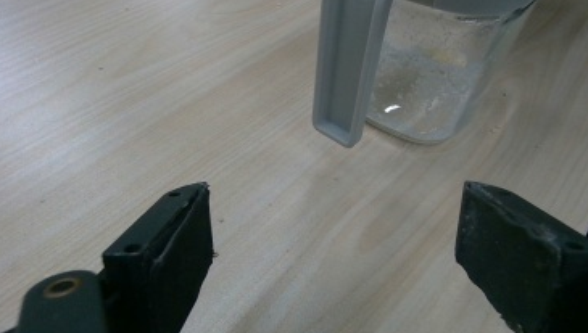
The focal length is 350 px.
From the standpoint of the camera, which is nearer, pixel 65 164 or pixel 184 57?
pixel 65 164

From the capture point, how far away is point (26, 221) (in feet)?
0.50

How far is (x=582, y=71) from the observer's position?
0.697ft

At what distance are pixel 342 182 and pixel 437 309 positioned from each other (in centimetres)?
6.6

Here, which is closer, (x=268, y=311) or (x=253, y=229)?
(x=268, y=311)

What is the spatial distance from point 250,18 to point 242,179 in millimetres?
146

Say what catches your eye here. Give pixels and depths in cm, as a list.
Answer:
- jar (440,73): 14.4 cm

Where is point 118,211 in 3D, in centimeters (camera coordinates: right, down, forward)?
(-7.6, 2.0, 15.4)

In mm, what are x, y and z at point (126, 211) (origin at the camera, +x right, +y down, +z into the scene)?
(-73, 20, 154)

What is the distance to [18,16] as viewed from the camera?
26.1 centimetres

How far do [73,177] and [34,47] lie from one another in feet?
0.42

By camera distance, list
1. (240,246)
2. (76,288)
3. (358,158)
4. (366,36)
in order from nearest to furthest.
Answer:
(76,288), (366,36), (240,246), (358,158)

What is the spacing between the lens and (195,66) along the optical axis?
0.22 metres

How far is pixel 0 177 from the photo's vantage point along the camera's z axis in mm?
167

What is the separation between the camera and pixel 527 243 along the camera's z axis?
0.227ft

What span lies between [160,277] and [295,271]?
0.250ft

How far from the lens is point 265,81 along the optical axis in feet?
0.69

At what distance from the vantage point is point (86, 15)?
0.26 meters
